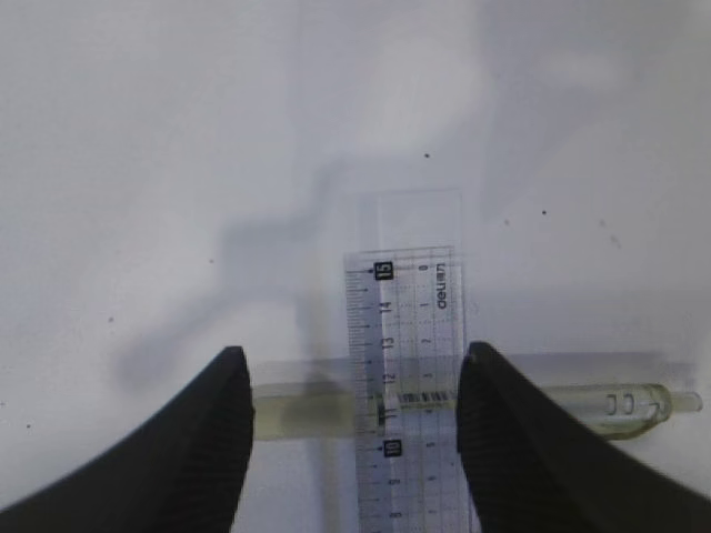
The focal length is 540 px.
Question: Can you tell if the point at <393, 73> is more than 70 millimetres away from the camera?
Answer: yes

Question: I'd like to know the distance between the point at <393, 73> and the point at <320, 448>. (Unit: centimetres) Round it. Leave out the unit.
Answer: 11

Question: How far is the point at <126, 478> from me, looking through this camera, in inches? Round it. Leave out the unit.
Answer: 3

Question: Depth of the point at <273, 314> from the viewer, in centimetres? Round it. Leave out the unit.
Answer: 16

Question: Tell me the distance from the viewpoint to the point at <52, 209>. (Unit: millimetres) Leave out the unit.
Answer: 150

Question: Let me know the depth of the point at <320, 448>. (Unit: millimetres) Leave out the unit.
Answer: 164

